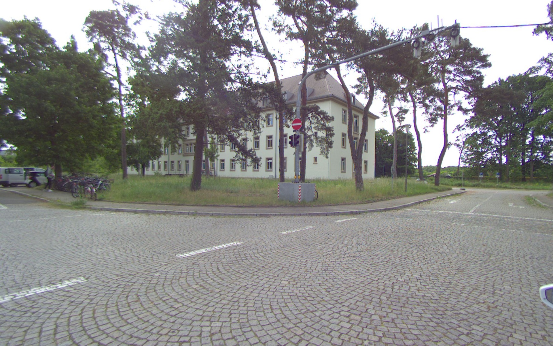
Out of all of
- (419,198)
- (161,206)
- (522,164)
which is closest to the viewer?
(161,206)

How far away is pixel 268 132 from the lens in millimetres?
46263

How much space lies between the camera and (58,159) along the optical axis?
22.7 metres

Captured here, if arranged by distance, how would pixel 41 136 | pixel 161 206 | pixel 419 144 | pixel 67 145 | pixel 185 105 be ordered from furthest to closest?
pixel 419 144
pixel 67 145
pixel 41 136
pixel 185 105
pixel 161 206

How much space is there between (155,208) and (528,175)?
92297 mm

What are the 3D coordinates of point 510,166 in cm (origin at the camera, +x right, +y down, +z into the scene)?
(5936, -220, 7260)

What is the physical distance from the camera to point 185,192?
53.6 ft

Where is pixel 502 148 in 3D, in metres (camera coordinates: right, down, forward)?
(60.65, -7.04, 76.92)

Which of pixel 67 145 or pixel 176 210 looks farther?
pixel 67 145

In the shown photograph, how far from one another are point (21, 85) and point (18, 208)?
13890 millimetres

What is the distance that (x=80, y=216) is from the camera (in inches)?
358

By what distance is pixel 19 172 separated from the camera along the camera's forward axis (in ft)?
92.7

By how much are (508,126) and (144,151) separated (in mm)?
85000

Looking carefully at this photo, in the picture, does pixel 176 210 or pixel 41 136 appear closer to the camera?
pixel 176 210

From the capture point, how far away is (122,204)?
40.7ft

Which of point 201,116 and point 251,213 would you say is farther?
point 201,116

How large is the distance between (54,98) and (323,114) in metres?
21.5

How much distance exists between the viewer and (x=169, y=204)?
41.3 feet

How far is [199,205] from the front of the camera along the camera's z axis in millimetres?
12217

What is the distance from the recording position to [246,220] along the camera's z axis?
29.8 ft

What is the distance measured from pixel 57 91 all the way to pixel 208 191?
46.5ft

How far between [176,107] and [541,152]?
296 feet

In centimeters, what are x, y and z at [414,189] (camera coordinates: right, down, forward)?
(1171, 115, 2440)
